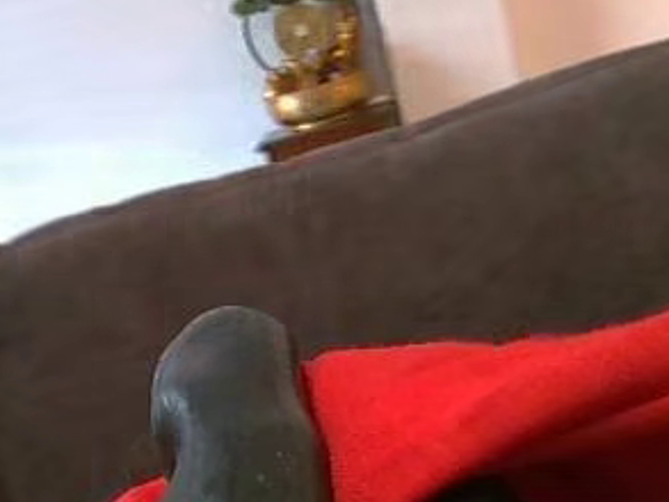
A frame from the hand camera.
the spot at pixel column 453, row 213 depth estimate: 50 cm
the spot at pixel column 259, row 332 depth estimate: 9 cm
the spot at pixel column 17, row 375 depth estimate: 55 cm
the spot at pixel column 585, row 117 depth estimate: 50 cm
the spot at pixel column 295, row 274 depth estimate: 51 cm
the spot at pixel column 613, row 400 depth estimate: 7 cm
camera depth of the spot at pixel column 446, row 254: 50 cm
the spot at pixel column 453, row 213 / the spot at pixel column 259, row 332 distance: 42 cm
